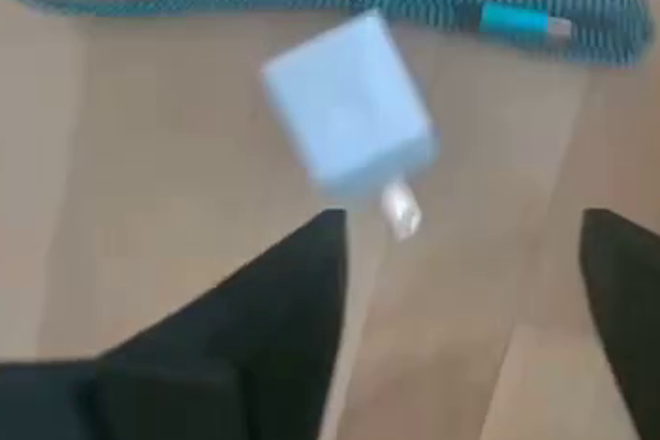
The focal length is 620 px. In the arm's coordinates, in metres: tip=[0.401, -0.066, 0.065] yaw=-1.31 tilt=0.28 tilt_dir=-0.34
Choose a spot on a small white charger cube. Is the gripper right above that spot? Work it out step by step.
Small white charger cube: pixel (346, 121)
Spot straight below the gripper: (398, 185)
Offset right in the image ≈ -0.015 m
Offset up in the image ≈ 0.020 m
Image right, in the arm's axes = (cos(yaw), sin(yaw)) = (cos(-1.31), sin(-1.31)) = (0.258, -0.966)
Image up, in the arm's axes = (-sin(yaw), cos(yaw)) = (0.966, 0.258)
Move = offset right * image right + offset up * image up = -0.015 * (0.258, -0.966) + 0.020 * (0.966, 0.258) = (0.015, 0.020) m
Target = tip + move = (0.401, -0.066) + (0.015, 0.020) = (0.416, -0.046) m
Length of the move = sqrt(0.015^2 + 0.020^2) = 0.025 m
Lined up (within 0.02 m)? 0.025 >= 0.02, so no
